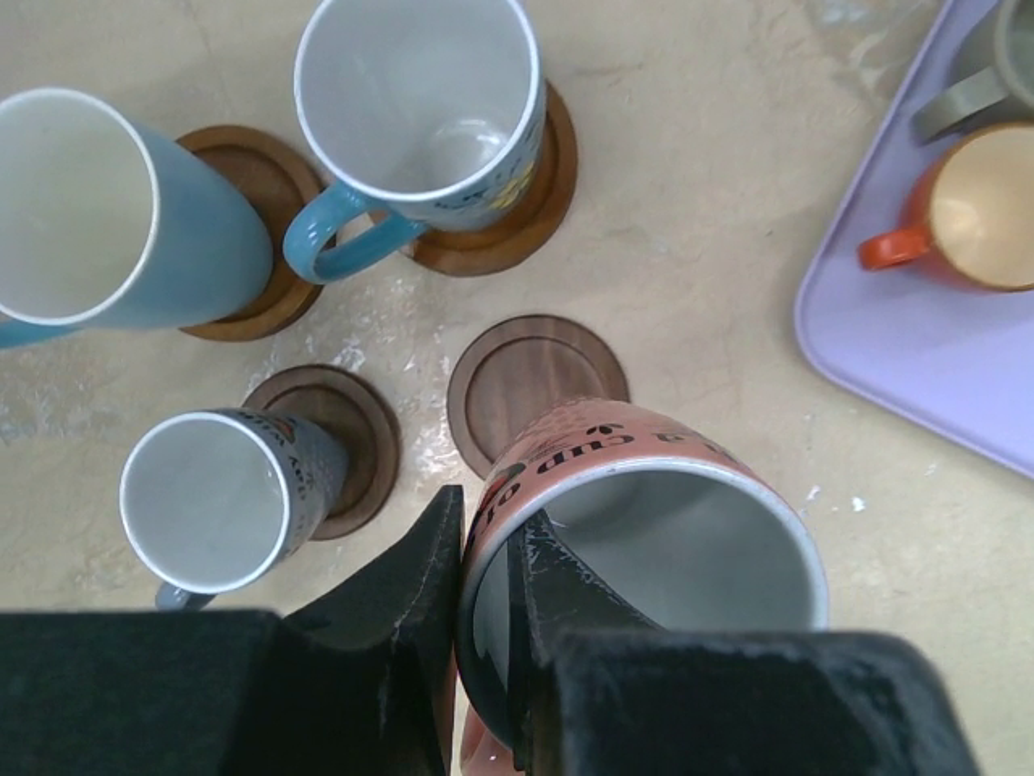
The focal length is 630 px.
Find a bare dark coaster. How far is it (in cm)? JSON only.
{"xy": [535, 380], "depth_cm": 30.9}
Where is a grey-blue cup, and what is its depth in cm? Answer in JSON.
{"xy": [210, 503], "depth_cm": 27.7}
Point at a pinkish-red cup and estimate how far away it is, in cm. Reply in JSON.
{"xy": [663, 548], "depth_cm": 18.2}
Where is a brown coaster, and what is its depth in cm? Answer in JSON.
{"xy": [370, 421], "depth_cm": 31.6}
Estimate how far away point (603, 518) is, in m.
0.20
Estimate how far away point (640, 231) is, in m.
0.31
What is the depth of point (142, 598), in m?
0.34
